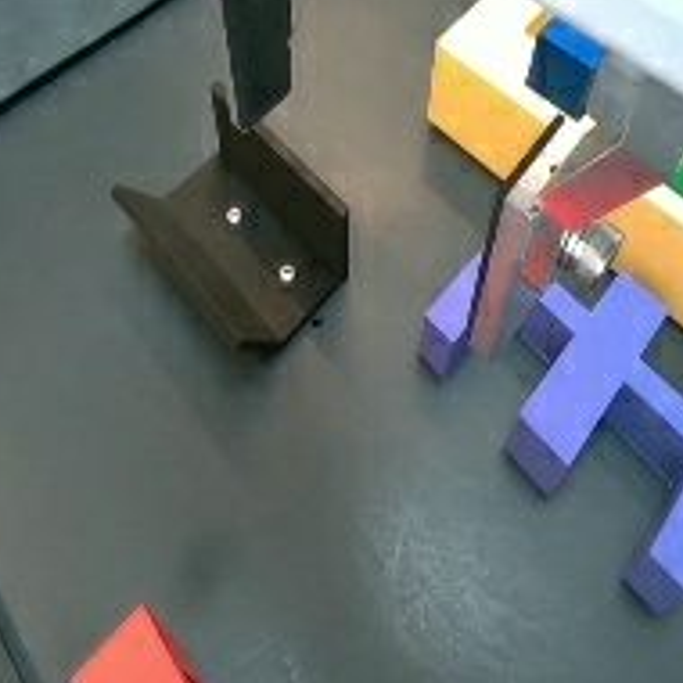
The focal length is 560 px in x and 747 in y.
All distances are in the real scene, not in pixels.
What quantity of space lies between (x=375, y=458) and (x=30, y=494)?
185 millimetres

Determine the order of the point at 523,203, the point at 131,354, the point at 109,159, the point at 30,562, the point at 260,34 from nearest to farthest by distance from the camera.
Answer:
the point at 523,203 → the point at 260,34 → the point at 30,562 → the point at 131,354 → the point at 109,159

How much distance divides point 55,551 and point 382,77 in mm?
330

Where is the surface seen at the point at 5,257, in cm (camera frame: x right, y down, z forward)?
(-22.0, -4.2, 36.1)

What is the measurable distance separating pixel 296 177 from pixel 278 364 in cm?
8.3

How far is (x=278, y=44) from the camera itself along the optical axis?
0.515 ft

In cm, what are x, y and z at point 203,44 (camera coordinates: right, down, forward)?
(-11.3, -18.2, 44.9)

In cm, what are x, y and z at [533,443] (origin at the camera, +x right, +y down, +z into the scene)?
(9.8, 3.9, 28.7)

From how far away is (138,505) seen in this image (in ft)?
0.97

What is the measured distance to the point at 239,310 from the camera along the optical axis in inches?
12.58

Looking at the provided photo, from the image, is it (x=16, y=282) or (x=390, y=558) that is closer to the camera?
(x=390, y=558)

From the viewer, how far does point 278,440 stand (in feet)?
1.02

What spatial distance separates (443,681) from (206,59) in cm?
37.3

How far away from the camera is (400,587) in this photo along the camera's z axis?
280 millimetres

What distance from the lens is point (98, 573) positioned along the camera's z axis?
11.10 inches

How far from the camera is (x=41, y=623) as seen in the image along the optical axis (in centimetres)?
27.2

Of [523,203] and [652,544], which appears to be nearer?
[523,203]

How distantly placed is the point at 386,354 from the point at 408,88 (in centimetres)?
18.2

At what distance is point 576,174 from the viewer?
9.3 cm

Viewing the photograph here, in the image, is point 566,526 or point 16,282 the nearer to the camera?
point 566,526

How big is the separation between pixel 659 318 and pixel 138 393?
11.59 inches

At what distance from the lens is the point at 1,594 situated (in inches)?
10.92

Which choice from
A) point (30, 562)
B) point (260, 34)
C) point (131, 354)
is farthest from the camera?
point (131, 354)
